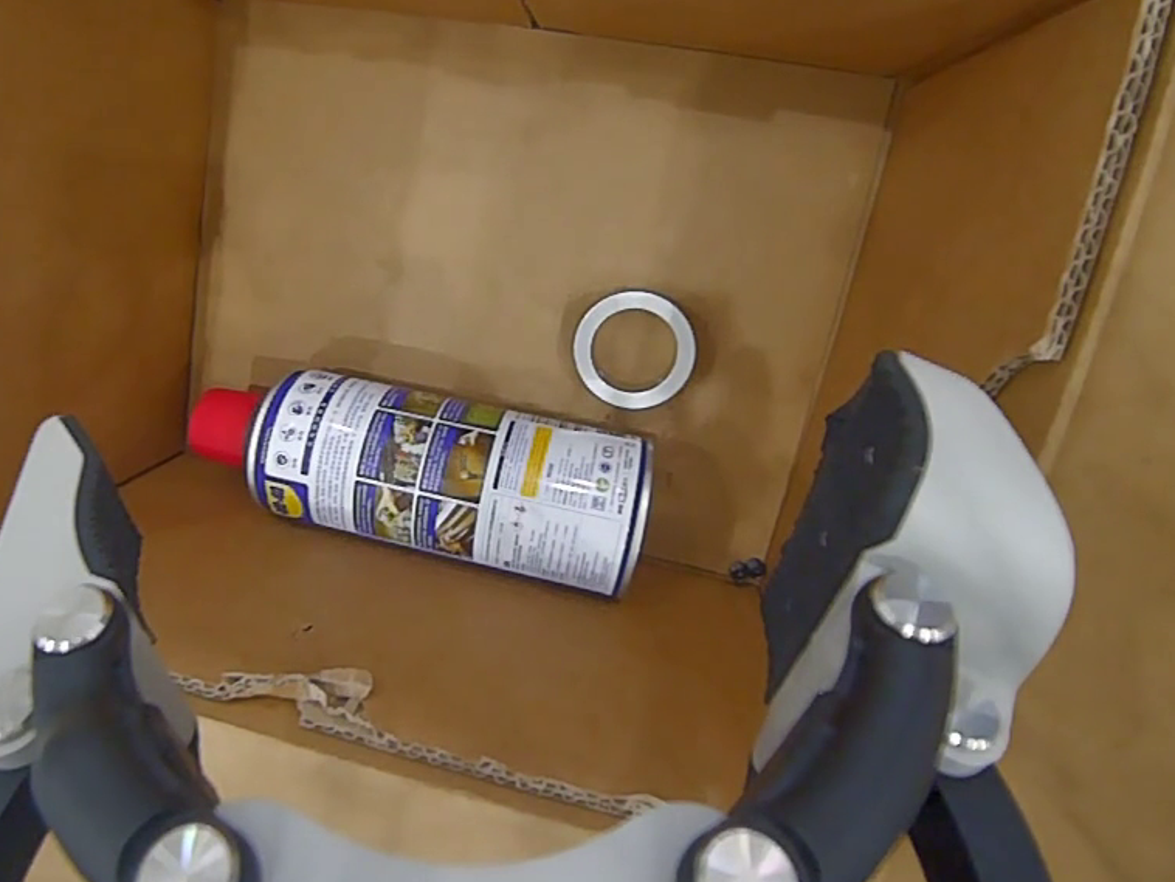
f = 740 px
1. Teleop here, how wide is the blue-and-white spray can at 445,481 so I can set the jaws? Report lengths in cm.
6.2 centimeters.
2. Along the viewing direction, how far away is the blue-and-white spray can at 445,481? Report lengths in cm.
27.9 centimeters.
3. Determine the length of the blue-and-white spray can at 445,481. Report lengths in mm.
190 millimeters.
